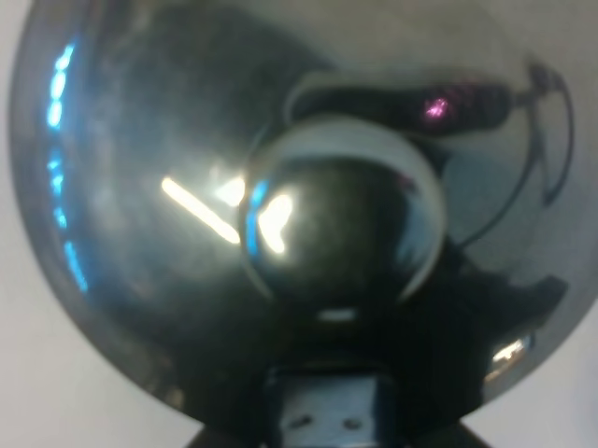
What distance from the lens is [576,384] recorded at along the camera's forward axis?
0.763 ft

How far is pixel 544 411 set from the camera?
0.766 feet

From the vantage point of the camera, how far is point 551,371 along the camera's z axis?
0.23 metres

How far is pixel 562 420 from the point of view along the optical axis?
0.770ft

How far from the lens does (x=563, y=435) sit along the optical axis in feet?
0.77

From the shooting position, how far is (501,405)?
0.23 meters

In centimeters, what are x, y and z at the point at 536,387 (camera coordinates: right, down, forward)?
(9.4, 6.5, 23.0)

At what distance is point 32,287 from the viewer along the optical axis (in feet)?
0.66

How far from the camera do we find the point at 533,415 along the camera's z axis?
233mm

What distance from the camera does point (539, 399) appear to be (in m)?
0.23
